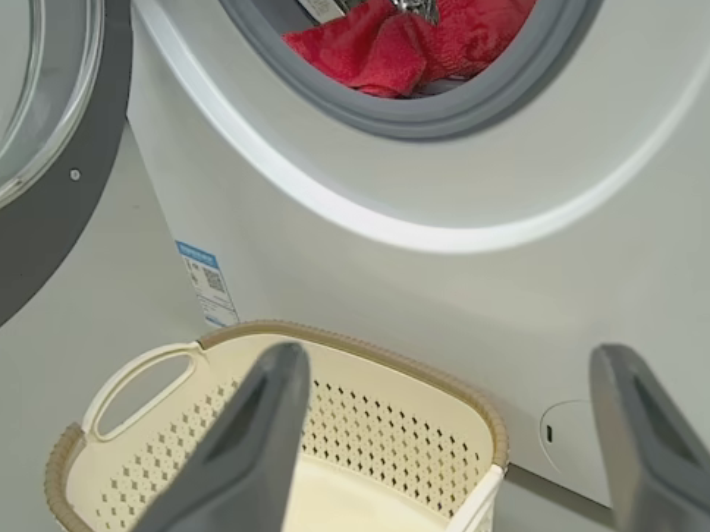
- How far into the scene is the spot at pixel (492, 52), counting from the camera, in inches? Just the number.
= 20.5
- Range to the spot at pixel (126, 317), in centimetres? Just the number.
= 93.0
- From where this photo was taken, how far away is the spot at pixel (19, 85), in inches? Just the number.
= 20.9
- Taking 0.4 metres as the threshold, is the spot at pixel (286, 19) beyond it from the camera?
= Yes.
